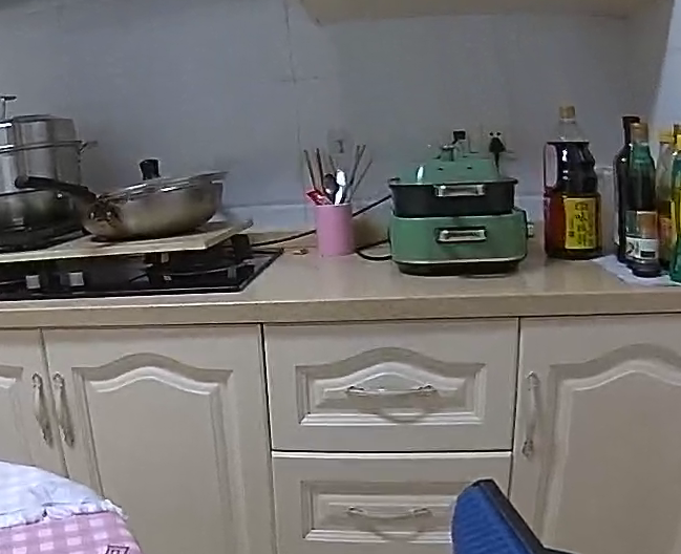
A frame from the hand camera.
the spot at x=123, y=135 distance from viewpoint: 155.2 cm
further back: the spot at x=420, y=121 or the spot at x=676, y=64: the spot at x=420, y=121
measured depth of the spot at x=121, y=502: 111.6 cm
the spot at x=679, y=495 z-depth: 99.8 cm
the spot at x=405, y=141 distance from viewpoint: 149.0 cm
